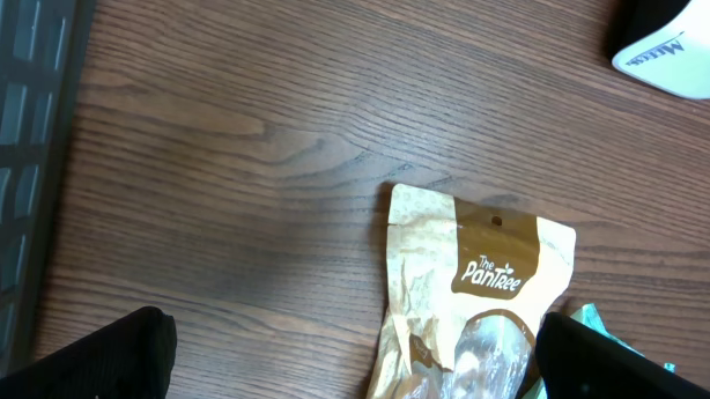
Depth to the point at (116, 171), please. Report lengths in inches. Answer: 9.1
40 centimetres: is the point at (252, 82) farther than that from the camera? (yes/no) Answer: No
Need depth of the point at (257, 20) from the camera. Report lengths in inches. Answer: 9.2
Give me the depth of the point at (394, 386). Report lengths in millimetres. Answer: 253
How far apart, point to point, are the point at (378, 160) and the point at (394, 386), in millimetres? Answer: 154
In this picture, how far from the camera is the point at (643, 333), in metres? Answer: 0.306
